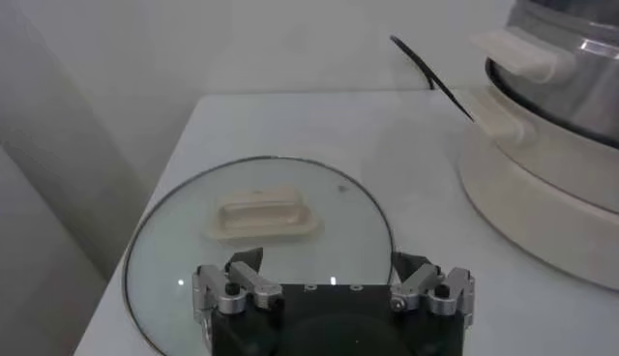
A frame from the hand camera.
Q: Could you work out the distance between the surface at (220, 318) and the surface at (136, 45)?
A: 54.0 cm
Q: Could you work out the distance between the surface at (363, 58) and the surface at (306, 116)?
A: 15.2 cm
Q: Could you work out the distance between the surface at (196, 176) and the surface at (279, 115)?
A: 18.3 cm
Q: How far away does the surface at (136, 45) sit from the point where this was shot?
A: 52.4 cm
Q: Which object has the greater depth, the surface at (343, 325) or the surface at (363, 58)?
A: The surface at (363, 58)
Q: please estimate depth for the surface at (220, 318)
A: 13.8 cm
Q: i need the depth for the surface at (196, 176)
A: 41.9 cm
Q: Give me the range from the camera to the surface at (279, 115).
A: 53.5 cm
